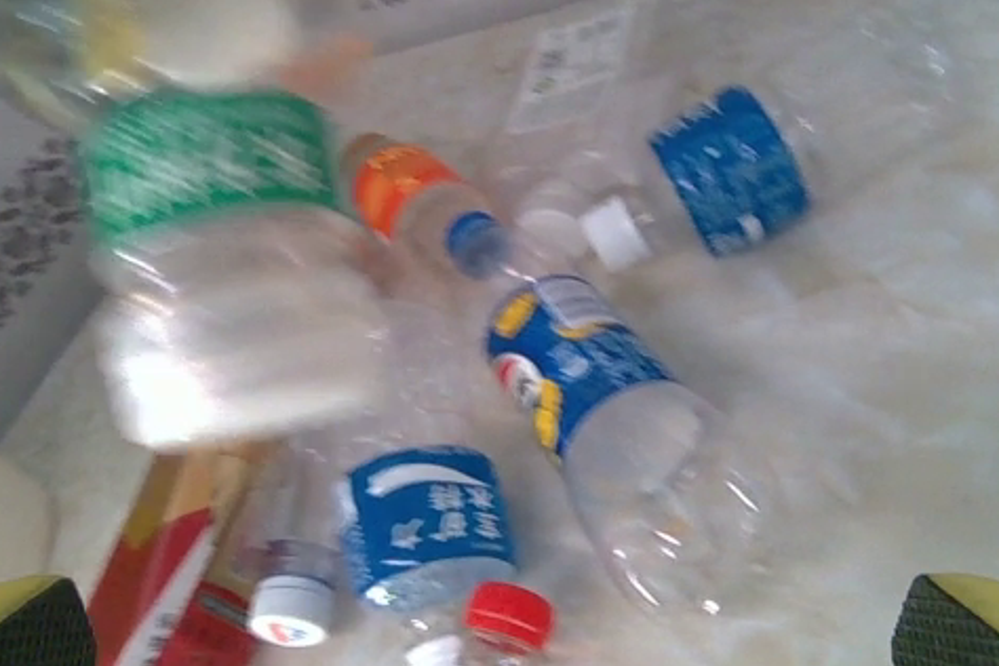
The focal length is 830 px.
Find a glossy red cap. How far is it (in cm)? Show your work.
Position in the image: (506, 612)
Edge pixels: (468, 602), (551, 626)
Apparent size = √((551 - 468)² + (626 - 602)²) = 86 px
Actual size ≈ 2.9 cm
Depth = focal length × actual size / apparent size = 830 × 2.9 / 86 = 28.0 cm
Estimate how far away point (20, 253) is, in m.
0.726
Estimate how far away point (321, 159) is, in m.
0.131
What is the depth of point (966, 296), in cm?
30.3
